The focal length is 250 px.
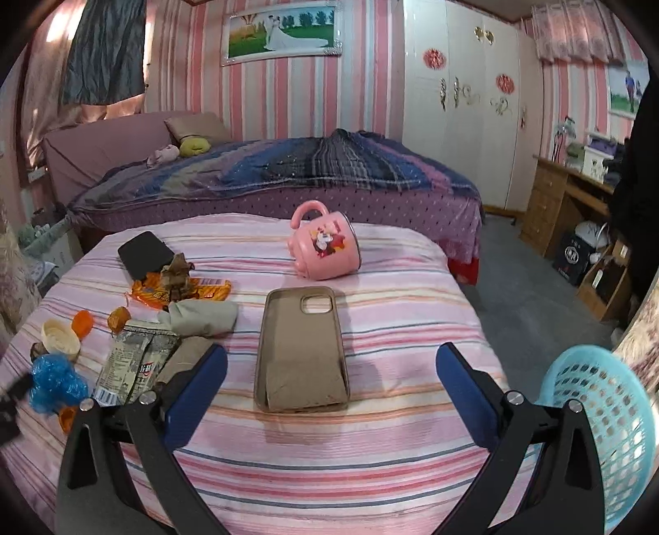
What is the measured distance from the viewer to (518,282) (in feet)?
3.851

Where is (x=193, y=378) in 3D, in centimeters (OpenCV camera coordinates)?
(-5.1, 4.0, 7.8)

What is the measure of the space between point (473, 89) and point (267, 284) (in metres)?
2.473

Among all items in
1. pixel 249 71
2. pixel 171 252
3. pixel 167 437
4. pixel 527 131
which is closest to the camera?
pixel 167 437

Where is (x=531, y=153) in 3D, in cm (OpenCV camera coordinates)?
(204.0, -118.5, 176.5)

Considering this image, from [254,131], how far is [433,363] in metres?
2.910

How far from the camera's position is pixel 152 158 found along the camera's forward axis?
1.332m

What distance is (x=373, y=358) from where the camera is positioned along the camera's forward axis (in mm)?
213

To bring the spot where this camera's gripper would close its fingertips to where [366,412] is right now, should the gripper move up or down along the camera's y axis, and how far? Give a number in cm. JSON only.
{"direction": "down", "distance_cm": 7.3}

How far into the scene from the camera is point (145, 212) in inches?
33.25

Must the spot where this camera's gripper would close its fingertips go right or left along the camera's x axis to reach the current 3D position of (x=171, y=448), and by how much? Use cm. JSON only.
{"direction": "left", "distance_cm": 4.9}

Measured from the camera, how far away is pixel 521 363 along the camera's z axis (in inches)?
28.38

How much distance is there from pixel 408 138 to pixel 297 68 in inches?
56.52

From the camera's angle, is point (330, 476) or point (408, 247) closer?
point (330, 476)

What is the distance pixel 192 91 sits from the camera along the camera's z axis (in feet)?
6.897

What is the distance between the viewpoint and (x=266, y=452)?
0.465ft

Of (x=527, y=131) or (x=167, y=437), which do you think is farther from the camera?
(x=527, y=131)

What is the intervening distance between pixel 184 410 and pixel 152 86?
285.6 cm

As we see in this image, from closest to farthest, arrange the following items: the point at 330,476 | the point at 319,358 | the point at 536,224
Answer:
the point at 330,476 → the point at 319,358 → the point at 536,224

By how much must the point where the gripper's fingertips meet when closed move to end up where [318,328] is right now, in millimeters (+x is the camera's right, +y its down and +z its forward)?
(-12, 20, 116)

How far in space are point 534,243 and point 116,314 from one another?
7.588 ft

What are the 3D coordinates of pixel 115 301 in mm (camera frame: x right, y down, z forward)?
(-303, 44, 262)

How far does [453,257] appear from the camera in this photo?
2.916 feet

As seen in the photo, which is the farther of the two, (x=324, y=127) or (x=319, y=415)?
(x=324, y=127)

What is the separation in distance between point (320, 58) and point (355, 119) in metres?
0.814

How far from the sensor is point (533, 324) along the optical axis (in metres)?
0.890

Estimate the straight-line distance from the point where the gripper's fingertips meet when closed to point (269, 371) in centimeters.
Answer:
7.8
